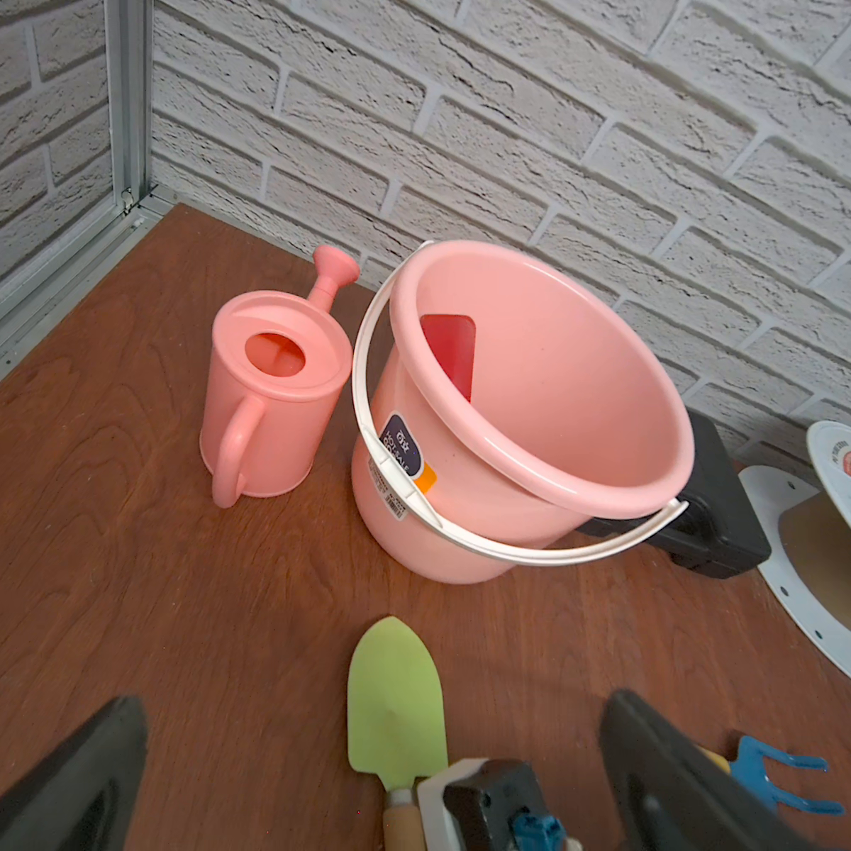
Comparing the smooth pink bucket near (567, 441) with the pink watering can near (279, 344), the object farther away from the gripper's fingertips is the smooth pink bucket.
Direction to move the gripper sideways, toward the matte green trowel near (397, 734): right.
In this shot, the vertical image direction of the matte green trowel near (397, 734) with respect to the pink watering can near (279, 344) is down.
